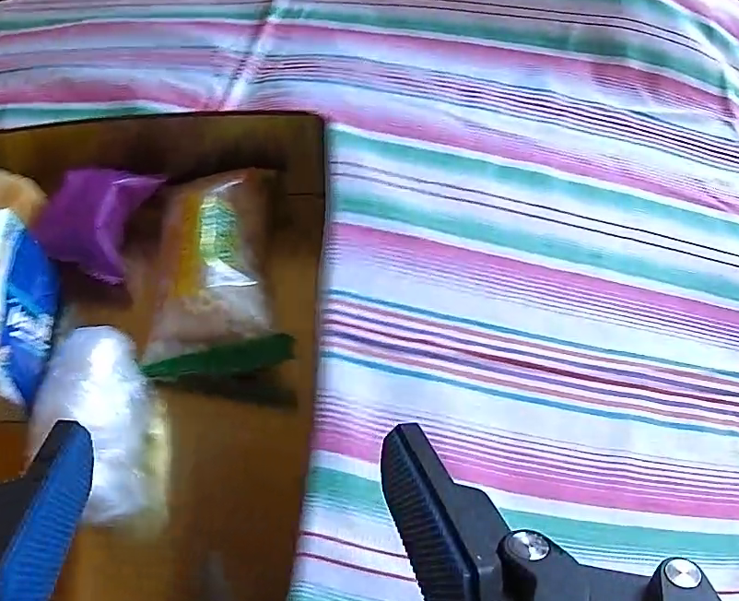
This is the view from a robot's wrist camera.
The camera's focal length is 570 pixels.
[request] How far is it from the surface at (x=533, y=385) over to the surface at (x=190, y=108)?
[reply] Between the surface at (x=533, y=385) and the surface at (x=190, y=108), the distance is 9.8 in.
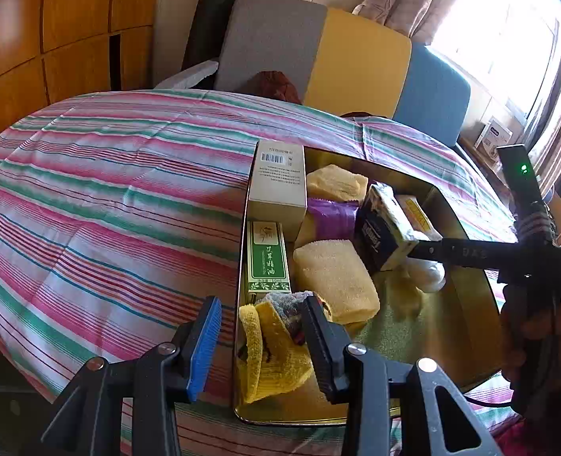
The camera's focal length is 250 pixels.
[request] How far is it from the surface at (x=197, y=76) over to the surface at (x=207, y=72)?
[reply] Between the surface at (x=197, y=76) and the surface at (x=207, y=72), the distance is 3.9 in.
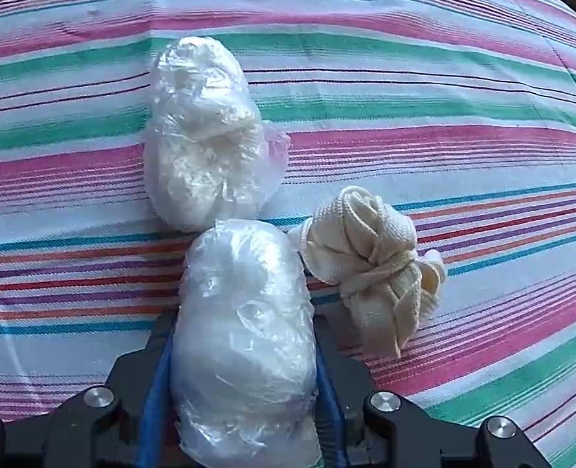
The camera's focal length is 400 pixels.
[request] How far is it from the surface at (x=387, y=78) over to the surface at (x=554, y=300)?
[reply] Between the surface at (x=387, y=78) and the surface at (x=554, y=300), the distance is 5.4 in.
